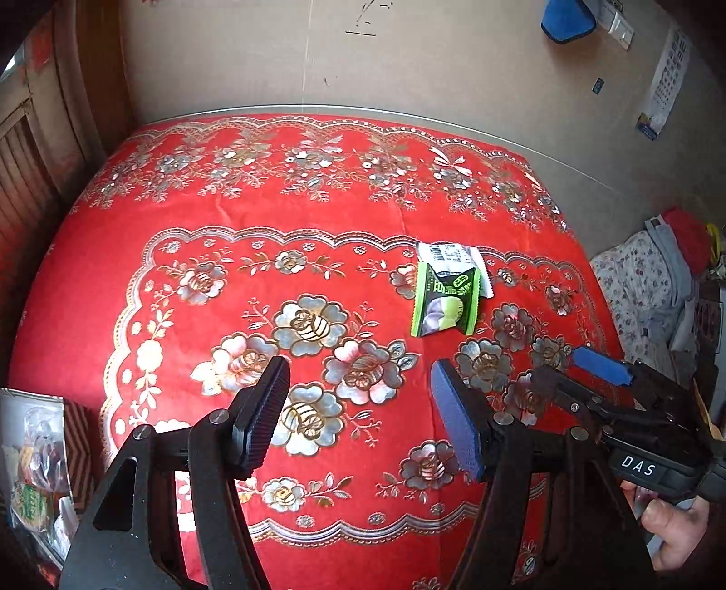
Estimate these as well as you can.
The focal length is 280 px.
Operator: How much farther than the surface at 396,526 is the surface at 457,313 from the camera? (in millimetres) No need to be exact. Just the number.
Robot: 64
Operator: Give the depth of the surface at 188,267 relative to the camera. (in millimetres) No need to be exact. Just the number.
Robot: 231
Operator: Let me know the depth of the surface at 337,404. (in millimetres) No need to be exact. Just the number.
Robot: 198
Operator: How far is the surface at 314,215 from me, looking through this camera? (in millimetres) No need to be exact. Just the number.
Robot: 286
Operator: how far is the surface at 337,404 from the surface at 457,313 in real life
(in millimetres) No need to be exact. Just the number.
Robot: 119
Operator: So how far away from us is the surface at 143,397 in this picture? (in millimetres) No need to be exact. Just the number.
Robot: 166
Operator: camera to the surface at 514,233 distance pls
(in millimetres) No need to be exact. Just the number.
Robot: 332
